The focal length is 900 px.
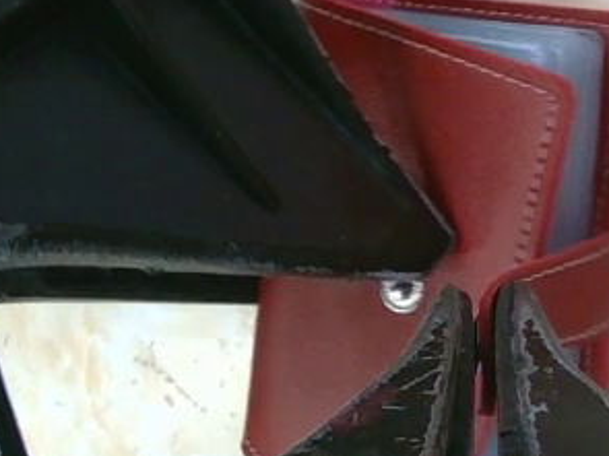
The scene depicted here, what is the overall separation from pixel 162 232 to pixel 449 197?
5.4 cm

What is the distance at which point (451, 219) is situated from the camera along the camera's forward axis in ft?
0.567

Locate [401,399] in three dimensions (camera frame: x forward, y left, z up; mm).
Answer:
(96, -11, -18)

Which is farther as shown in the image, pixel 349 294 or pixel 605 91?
pixel 349 294

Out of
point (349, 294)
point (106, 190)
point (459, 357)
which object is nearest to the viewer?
point (459, 357)

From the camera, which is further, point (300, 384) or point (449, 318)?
point (300, 384)

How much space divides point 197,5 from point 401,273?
6.0cm

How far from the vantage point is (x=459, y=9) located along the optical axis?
7.11 inches

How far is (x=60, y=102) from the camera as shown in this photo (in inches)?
5.87

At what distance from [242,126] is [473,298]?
0.175 ft

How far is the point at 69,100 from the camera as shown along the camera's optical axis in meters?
0.150

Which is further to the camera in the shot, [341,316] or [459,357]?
[341,316]

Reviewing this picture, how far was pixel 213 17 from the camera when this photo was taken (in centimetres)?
16.0

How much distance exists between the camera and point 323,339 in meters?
0.194

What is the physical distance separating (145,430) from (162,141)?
17.6 centimetres

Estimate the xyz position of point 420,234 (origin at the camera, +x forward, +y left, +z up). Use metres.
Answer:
(0.171, -0.022, -0.001)

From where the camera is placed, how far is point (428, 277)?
17.5cm

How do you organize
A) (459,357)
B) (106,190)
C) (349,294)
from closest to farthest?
1. (459,357)
2. (106,190)
3. (349,294)

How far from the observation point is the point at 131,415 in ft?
1.027

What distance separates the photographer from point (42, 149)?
0.147m

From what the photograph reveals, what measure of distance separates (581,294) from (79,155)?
0.087m

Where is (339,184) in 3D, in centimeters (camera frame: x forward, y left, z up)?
(16.6, -0.7, 0.8)

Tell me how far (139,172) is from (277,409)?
76 mm
